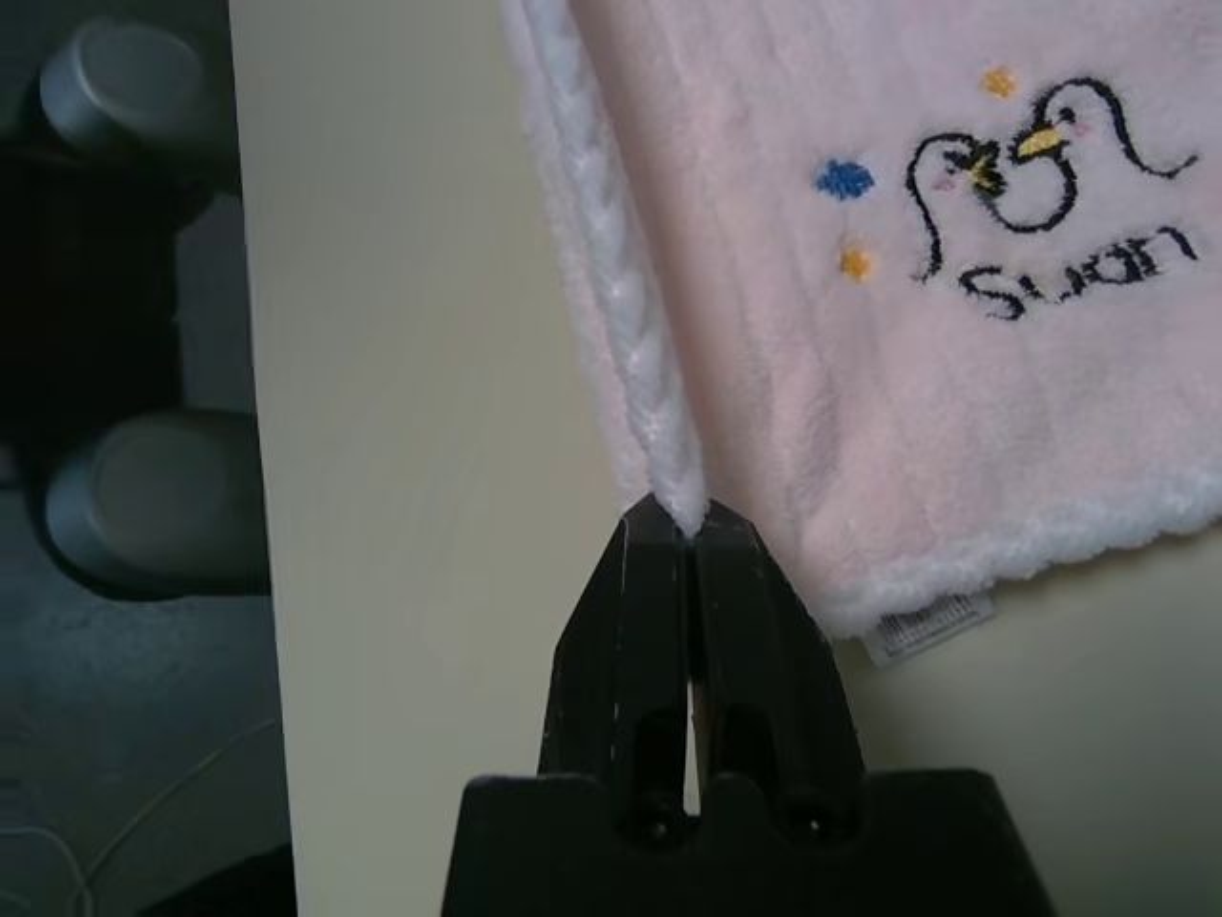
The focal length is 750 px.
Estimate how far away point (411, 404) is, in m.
0.17
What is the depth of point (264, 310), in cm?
18.9
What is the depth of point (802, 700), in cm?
8.1
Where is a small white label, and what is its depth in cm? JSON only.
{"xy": [925, 627], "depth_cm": 13.1}
